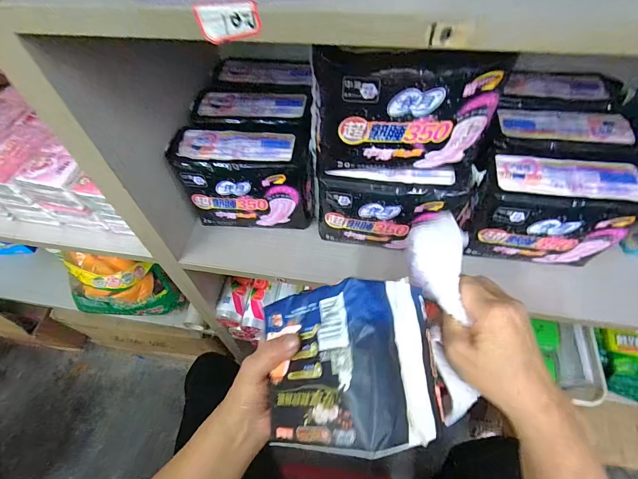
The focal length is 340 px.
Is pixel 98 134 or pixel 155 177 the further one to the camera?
pixel 155 177

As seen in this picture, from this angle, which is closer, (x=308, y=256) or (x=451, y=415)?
(x=451, y=415)

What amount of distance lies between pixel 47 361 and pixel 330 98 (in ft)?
4.21

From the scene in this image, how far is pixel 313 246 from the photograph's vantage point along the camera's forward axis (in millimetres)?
487

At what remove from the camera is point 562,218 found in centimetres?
37.0

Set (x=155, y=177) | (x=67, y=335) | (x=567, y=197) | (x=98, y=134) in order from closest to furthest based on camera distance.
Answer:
(x=98, y=134)
(x=567, y=197)
(x=155, y=177)
(x=67, y=335)

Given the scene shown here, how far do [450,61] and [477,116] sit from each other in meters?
0.06

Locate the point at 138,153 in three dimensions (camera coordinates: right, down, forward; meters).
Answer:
(-0.197, -0.093, 0.368)

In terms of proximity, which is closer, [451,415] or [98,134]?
[451,415]

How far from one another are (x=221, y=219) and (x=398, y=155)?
0.840 ft

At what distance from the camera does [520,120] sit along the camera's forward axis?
42.2cm

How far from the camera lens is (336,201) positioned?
0.39m

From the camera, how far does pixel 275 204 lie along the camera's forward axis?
441mm

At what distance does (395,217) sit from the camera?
401 millimetres

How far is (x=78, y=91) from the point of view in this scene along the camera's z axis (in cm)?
28.4

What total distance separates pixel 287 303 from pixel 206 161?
0.704ft

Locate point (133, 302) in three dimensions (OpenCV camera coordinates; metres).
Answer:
(-0.375, 0.128, 0.664)

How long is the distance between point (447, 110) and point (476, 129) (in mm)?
44

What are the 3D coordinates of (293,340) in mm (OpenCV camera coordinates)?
(-21, 81, 267)

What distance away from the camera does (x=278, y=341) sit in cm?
27.0

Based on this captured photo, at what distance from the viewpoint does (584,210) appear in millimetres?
358

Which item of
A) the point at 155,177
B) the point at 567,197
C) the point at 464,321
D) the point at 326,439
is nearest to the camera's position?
the point at 326,439

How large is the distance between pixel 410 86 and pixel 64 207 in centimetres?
44.4
